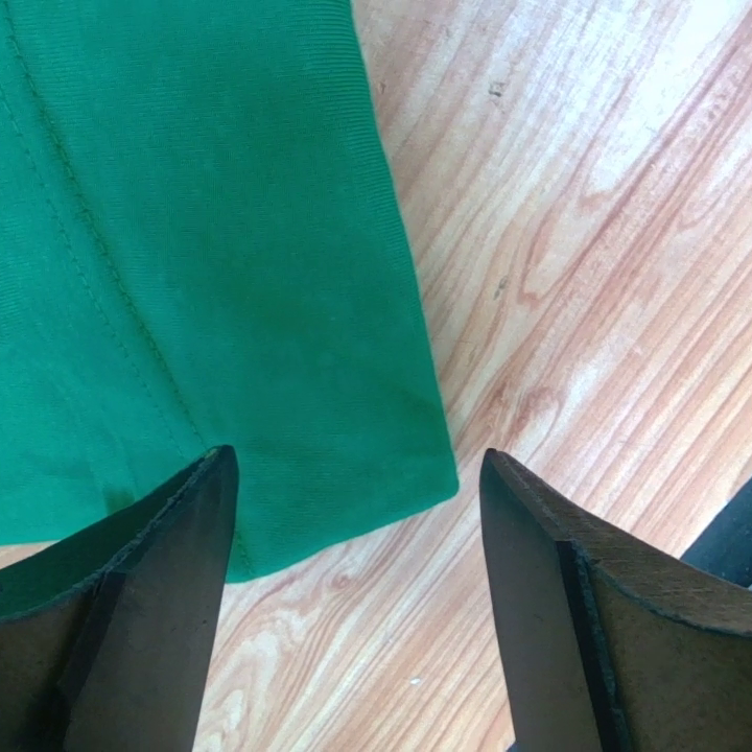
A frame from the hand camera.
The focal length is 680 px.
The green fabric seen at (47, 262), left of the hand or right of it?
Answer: left
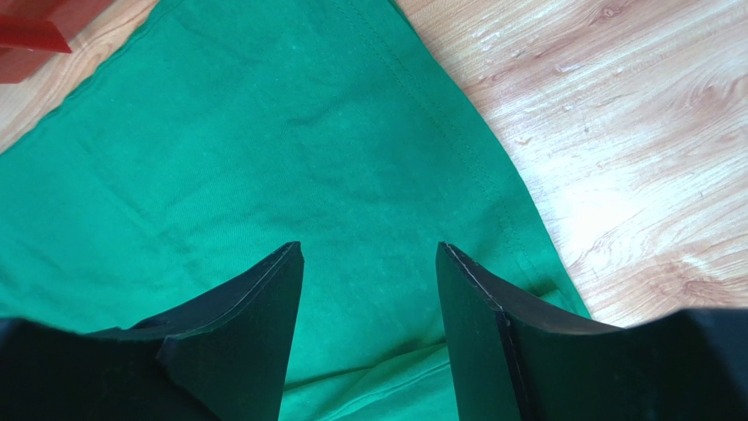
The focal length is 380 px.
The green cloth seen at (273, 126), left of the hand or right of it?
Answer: left
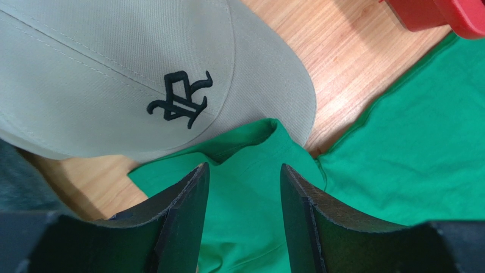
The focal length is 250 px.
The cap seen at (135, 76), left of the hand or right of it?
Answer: left
